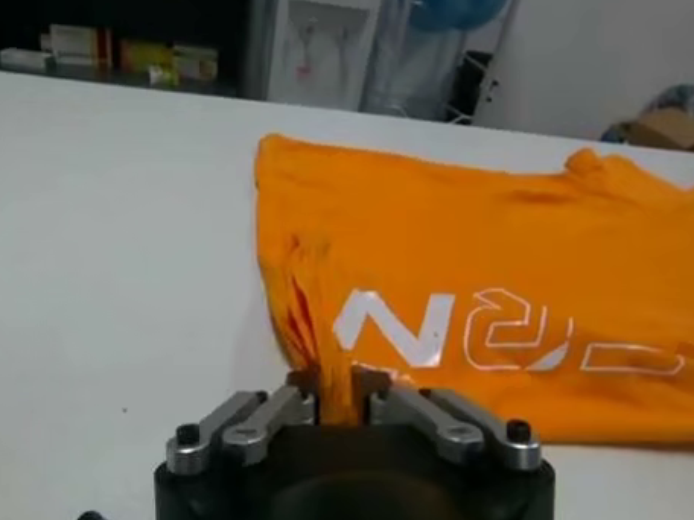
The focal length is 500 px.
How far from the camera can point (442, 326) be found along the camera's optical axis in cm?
29.6

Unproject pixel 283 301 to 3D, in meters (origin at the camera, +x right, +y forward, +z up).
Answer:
(-0.036, 0.279, -0.023)

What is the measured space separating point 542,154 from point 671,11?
2.00 m

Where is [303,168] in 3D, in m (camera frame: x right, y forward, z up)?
(-0.038, 0.425, 0.078)

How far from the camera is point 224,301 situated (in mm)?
272

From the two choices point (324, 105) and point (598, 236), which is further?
point (324, 105)

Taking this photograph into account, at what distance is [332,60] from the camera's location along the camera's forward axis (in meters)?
1.51

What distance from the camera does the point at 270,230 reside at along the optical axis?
337mm

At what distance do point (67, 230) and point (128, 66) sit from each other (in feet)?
5.07

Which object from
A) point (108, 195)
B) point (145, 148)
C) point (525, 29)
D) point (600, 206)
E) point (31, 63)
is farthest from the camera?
point (525, 29)

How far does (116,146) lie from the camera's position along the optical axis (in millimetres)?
399

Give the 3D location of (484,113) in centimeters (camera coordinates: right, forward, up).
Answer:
(57.3, 213.3, 61.5)

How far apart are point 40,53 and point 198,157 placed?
144.1 cm

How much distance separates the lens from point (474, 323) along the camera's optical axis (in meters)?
0.30

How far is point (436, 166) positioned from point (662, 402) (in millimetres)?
268

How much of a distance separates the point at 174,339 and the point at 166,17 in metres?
1.72

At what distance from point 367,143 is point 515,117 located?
6.138 feet

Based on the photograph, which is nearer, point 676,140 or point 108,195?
point 108,195

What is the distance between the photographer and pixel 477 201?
44.1 cm

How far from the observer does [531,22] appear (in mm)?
1951

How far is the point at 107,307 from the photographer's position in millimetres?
250

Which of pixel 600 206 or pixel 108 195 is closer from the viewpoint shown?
pixel 108 195

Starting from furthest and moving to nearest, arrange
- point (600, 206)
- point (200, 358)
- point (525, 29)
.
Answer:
point (525, 29) > point (600, 206) > point (200, 358)
